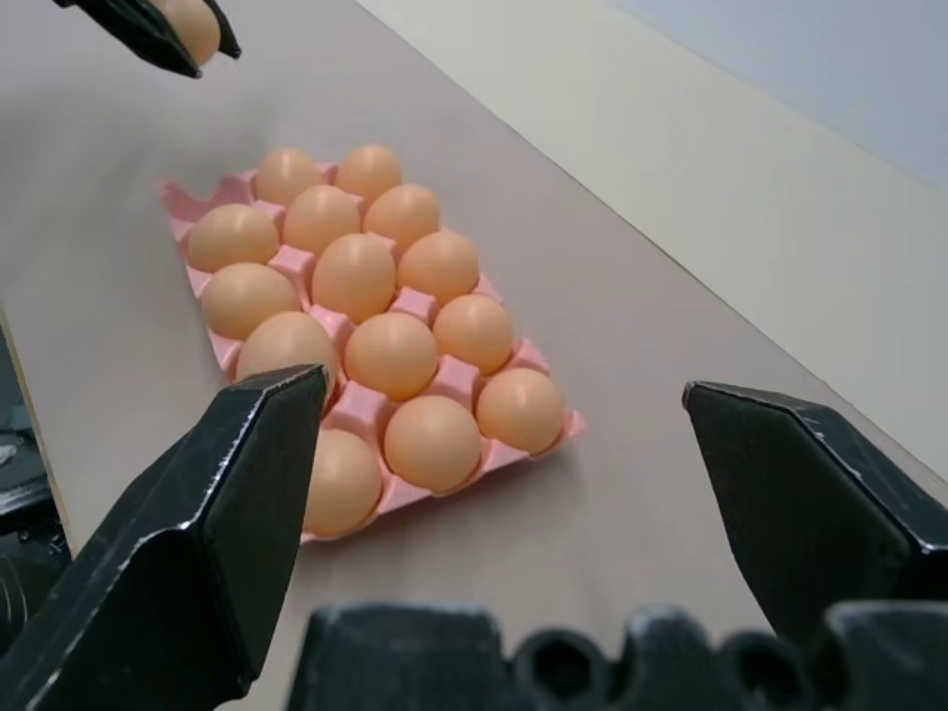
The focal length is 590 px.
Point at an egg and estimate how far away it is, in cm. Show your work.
Location: (433, 437)
Opposite edges: (390, 420), (477, 464)
Size in pixels = sqrt((477 - 390)^2 + (464 - 420)^2) = 97 px
True size ≈ 3.9 cm
Distance = focal length * true size / size in pixels = 590 * 3.9 / 97 = 23.7 cm
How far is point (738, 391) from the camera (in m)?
0.088
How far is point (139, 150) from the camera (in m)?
0.391
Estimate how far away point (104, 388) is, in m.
0.262
